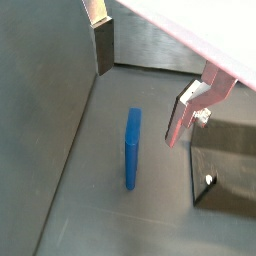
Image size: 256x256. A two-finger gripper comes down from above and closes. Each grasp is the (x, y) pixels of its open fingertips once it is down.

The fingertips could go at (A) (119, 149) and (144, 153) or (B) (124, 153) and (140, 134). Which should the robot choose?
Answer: A

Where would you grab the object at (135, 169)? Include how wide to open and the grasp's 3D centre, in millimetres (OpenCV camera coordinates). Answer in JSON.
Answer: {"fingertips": [[117, 141], [147, 146]], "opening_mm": 38, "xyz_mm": [9, 14, 199]}

